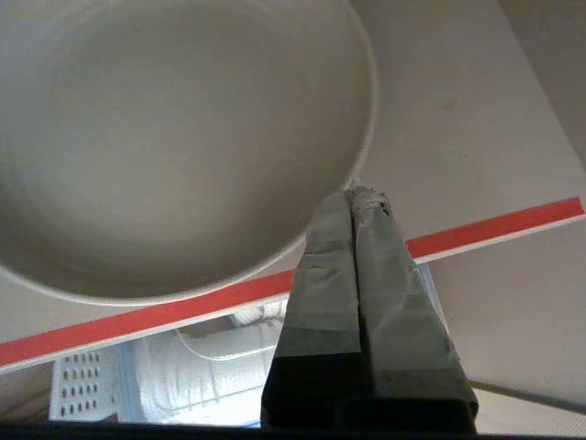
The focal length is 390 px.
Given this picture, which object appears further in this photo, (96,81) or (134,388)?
(134,388)

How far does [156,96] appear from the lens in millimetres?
220

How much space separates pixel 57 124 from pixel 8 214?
56 millimetres

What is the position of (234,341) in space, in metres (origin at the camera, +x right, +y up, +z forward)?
(-0.056, -0.117, 0.382)

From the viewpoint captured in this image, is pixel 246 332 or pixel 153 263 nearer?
pixel 153 263

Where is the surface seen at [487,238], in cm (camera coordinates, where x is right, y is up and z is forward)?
(9.4, -0.9, 18.4)

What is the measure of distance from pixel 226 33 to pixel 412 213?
0.143 m

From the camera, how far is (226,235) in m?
0.191

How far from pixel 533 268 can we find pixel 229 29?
9.33 inches

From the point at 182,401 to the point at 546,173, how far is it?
33.6 cm

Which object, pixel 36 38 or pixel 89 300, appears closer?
pixel 89 300

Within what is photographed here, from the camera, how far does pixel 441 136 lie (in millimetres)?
205

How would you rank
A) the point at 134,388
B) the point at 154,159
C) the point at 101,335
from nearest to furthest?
the point at 101,335 → the point at 154,159 → the point at 134,388

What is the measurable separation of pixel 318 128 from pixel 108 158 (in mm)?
109

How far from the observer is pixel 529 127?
0.668 feet

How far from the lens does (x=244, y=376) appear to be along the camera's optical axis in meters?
0.364

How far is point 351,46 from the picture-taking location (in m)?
0.195

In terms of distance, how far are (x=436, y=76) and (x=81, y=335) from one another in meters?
0.223

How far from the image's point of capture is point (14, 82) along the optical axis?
21.4 centimetres

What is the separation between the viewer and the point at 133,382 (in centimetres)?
36.2

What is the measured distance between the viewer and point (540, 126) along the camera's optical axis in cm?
20.3

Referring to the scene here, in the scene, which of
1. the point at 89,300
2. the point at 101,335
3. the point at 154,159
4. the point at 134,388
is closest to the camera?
the point at 89,300

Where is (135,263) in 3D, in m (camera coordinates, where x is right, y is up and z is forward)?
(-0.072, -0.020, 0.185)
